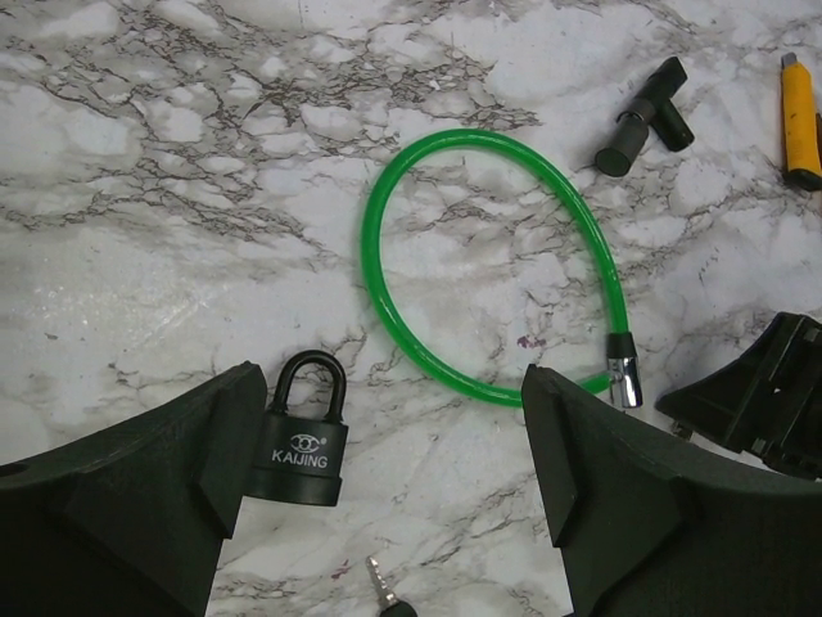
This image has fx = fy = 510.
Q: Reading the picture as a north-up map, is the silver key blade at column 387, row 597 further south than the padlock?
(1) no (2) yes
A: 2
Q: With scissors working down from the picture's top, which of the silver key blade or the padlock do they reach first?
(1) the padlock (2) the silver key blade
A: 1
